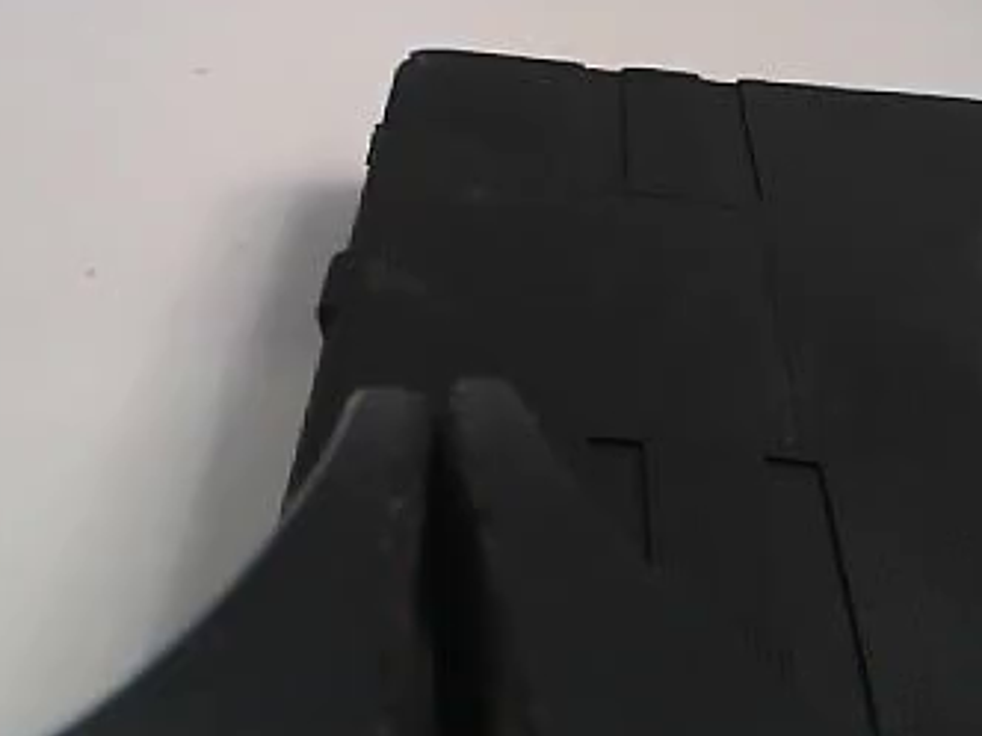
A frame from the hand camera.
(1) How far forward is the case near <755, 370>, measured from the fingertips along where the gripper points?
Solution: 0.189 m
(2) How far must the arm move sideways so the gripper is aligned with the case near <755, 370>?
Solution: right 0.074 m
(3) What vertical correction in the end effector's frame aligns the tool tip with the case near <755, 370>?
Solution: down 0.088 m
